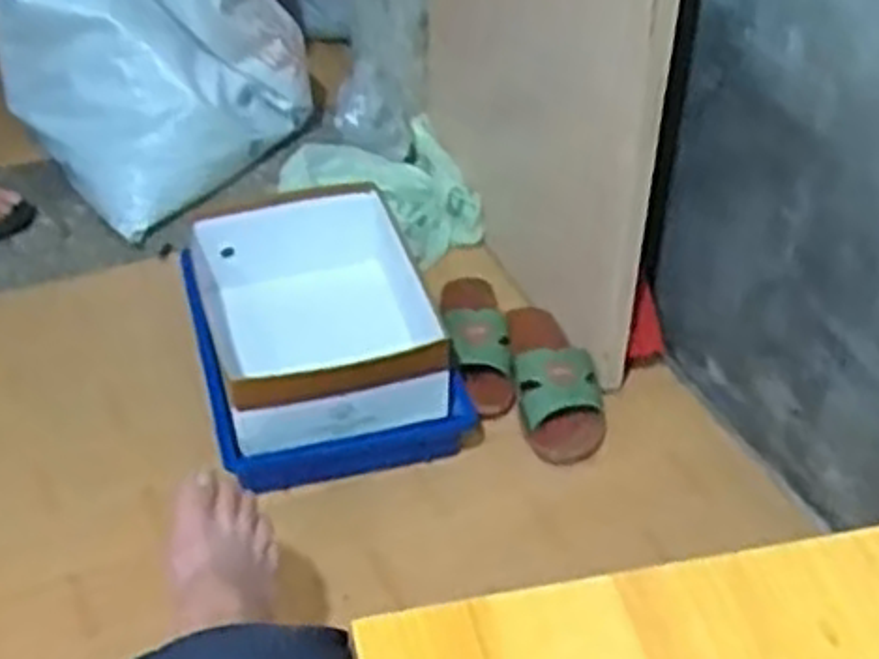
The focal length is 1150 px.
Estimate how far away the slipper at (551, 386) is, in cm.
123.8
